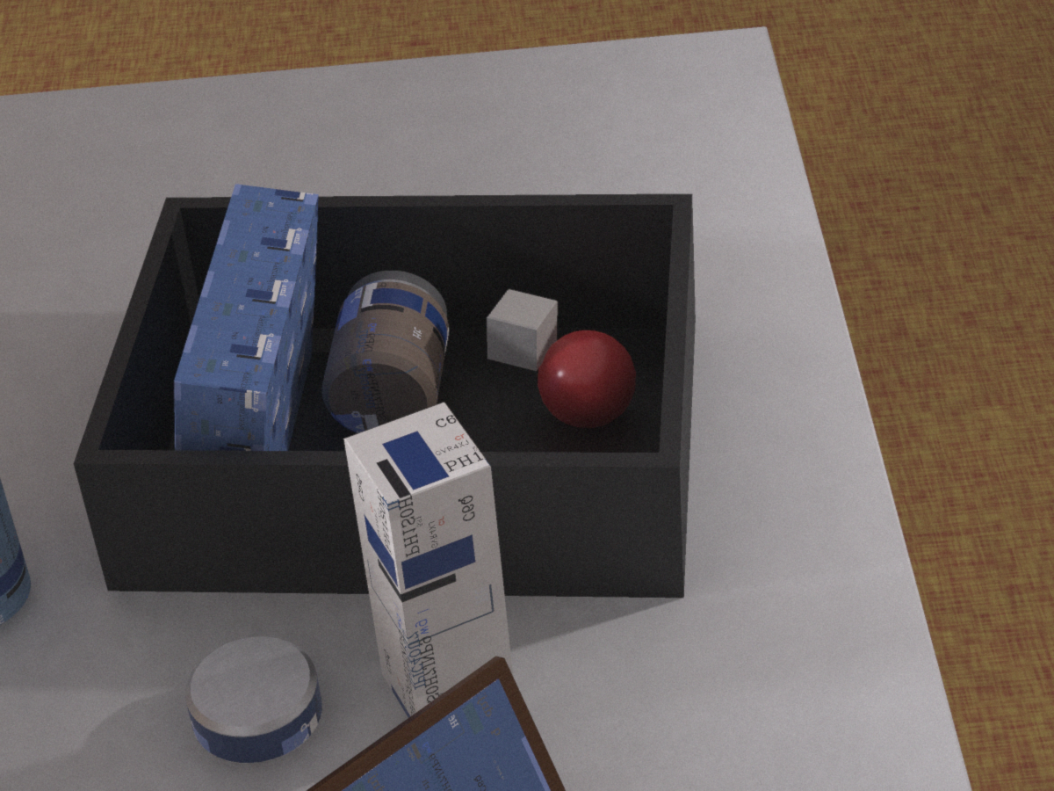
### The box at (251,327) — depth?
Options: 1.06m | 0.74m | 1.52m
1.52m

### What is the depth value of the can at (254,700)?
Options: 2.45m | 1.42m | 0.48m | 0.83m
1.42m

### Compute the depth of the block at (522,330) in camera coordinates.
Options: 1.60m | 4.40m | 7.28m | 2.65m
1.60m

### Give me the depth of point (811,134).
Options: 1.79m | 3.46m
3.46m

